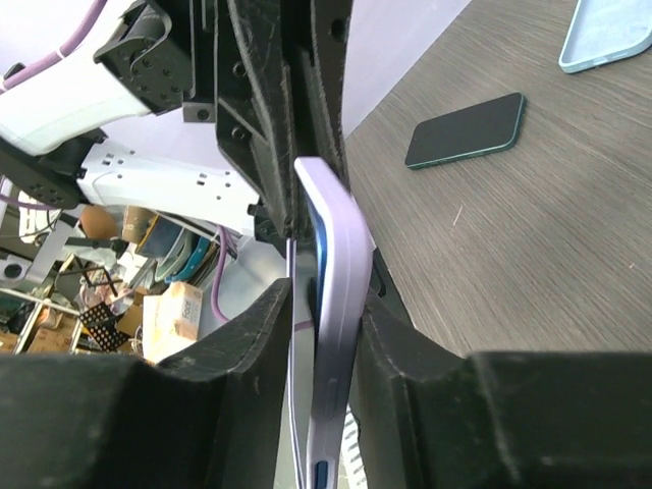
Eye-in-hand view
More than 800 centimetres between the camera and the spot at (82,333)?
Nope
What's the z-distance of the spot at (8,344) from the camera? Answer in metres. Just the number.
3.292
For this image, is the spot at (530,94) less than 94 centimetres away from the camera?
Yep
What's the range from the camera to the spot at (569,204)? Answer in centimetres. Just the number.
33.2
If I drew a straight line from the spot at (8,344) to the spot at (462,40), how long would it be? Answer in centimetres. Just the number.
410.8
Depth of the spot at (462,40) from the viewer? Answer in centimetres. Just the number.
55.6
